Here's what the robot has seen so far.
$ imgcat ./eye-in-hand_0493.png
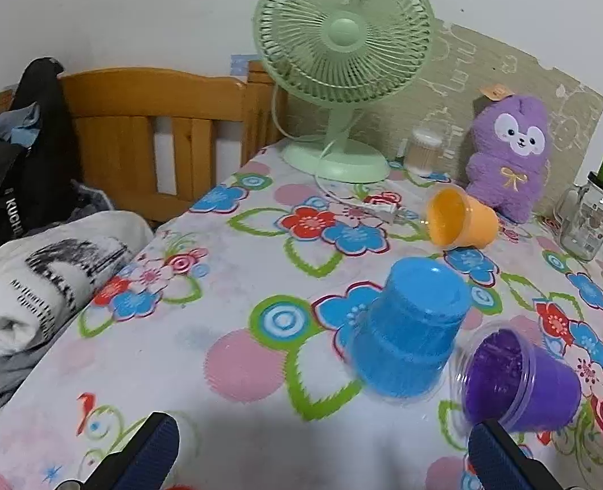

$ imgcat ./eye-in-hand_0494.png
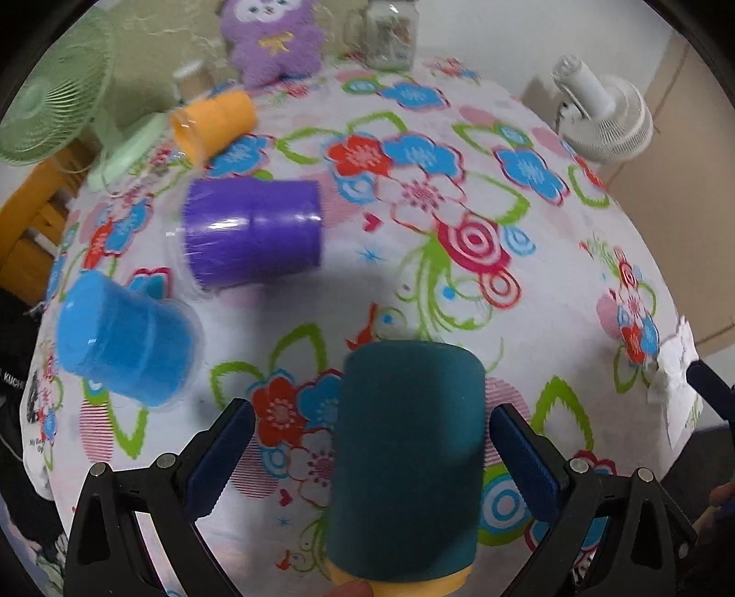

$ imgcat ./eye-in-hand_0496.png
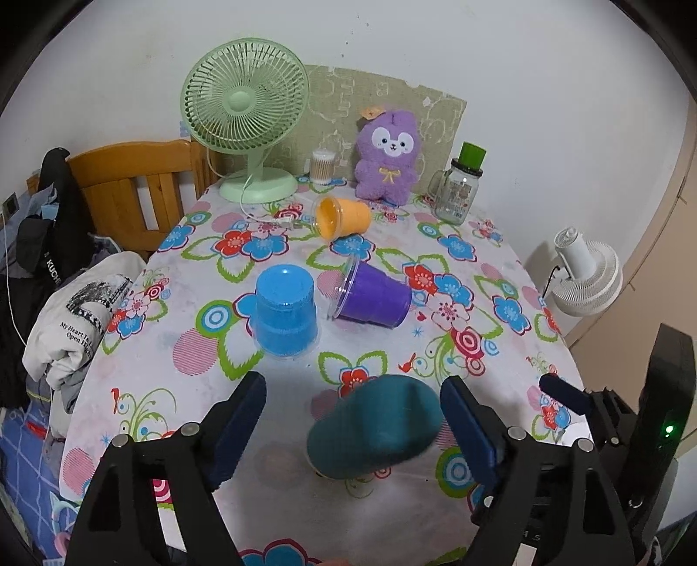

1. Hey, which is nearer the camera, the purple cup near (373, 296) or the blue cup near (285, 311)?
The blue cup.
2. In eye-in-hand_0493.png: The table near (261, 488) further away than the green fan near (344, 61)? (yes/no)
No.
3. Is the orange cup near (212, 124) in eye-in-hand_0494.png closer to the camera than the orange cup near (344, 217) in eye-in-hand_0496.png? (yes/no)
Yes.
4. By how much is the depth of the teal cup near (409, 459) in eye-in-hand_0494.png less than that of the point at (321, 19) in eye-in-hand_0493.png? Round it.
27 cm.
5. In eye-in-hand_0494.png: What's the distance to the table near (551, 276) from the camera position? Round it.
18 cm.
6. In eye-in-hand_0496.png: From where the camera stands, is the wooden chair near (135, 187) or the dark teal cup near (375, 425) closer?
The dark teal cup.
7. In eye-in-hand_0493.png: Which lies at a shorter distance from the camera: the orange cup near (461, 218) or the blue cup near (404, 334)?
The blue cup.
